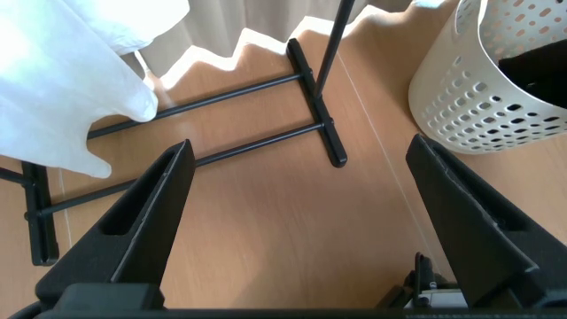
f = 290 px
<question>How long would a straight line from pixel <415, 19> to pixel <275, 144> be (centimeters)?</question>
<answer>~63.5 cm</answer>
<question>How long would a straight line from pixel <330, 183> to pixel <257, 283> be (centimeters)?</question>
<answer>~30.4 cm</answer>
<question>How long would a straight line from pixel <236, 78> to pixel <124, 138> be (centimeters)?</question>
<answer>~34.6 cm</answer>
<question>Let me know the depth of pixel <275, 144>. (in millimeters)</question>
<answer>~789 mm</answer>
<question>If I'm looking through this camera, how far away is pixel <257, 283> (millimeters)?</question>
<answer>~682 mm</answer>
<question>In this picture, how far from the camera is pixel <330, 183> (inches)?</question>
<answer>~30.0 in</answer>
